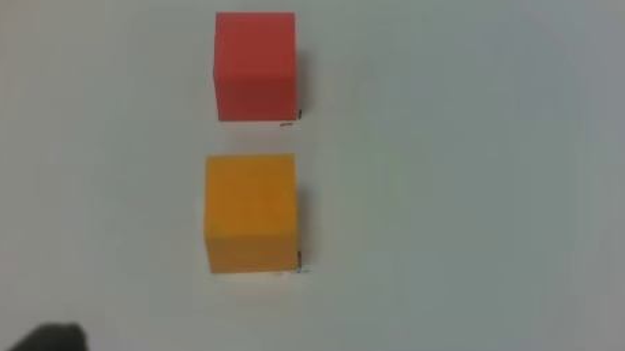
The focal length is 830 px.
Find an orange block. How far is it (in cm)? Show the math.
Position in the image: (251, 236)
Endpoints: (249, 157), (252, 271)
Apparent size = sqrt((252 - 249)**2 + (271 - 157)**2) = 114 px
Physical size ~ 5.3 cm
Depth = focal length * physical size / apparent size = 830 * 5.3 / 114 = 38.6 cm
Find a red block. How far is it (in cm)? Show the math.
Position in the image: (255, 43)
Endpoints: (255, 12), (255, 119)
Apparent size = 119 - 12 = 107 px
Physical size ~ 5.5 cm
Depth = focal length * physical size / apparent size = 830 * 5.5 / 107 = 42.7 cm
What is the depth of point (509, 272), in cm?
39.5
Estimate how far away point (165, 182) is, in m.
0.42
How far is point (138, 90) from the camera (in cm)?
45.0
